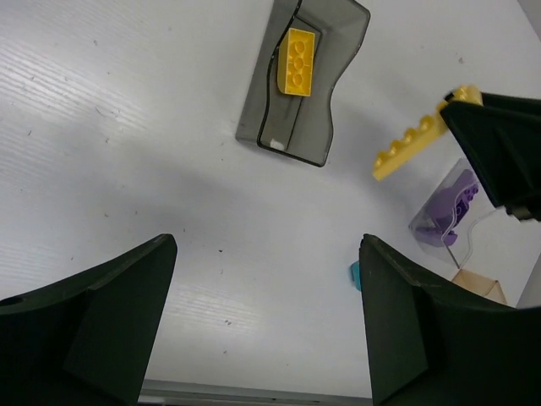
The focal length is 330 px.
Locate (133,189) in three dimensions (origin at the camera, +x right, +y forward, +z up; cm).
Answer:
(-13.0, 31.6, 1.5)

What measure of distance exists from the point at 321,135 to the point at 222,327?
25.1 cm

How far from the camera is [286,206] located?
40.2 cm

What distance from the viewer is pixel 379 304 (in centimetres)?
11.5

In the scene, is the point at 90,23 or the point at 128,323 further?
the point at 90,23

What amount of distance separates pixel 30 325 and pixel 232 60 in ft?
1.049

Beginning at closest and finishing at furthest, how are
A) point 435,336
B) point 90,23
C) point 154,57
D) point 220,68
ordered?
point 435,336 < point 90,23 < point 154,57 < point 220,68

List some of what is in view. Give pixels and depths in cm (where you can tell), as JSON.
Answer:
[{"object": "clear container", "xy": [448, 222]}, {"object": "amber container", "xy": [479, 287], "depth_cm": 57.6}, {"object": "shorter yellow lego", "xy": [298, 61], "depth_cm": 34.4}]

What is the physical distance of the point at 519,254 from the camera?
0.717 meters

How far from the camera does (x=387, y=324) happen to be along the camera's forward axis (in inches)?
4.21

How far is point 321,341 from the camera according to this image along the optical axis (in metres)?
0.483

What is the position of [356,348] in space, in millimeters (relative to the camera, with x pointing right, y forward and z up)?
(136, 525, -225)

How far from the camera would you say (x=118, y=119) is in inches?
11.67

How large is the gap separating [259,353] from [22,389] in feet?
1.318

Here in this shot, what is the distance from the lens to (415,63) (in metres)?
0.451

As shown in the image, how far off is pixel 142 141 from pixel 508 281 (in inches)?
31.21

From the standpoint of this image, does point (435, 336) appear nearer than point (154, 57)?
Yes

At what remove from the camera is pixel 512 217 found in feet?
2.187
